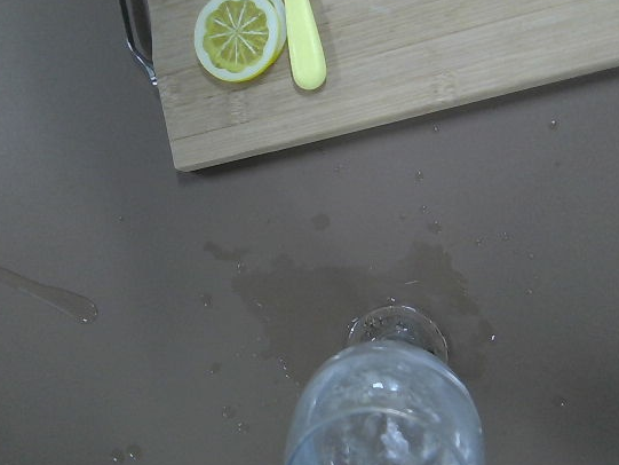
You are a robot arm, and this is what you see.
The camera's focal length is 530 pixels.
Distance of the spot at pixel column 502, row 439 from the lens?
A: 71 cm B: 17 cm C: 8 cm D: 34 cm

D

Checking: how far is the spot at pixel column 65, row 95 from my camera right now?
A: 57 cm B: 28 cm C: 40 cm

C

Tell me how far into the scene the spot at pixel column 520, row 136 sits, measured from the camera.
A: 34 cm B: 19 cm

A

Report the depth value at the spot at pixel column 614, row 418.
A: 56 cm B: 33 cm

B

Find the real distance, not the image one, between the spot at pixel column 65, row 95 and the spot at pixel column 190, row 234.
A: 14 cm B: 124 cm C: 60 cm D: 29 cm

A

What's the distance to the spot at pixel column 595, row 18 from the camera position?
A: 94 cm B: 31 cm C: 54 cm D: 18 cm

B

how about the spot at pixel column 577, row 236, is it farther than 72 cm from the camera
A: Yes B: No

B

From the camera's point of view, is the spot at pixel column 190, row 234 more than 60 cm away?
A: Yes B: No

B

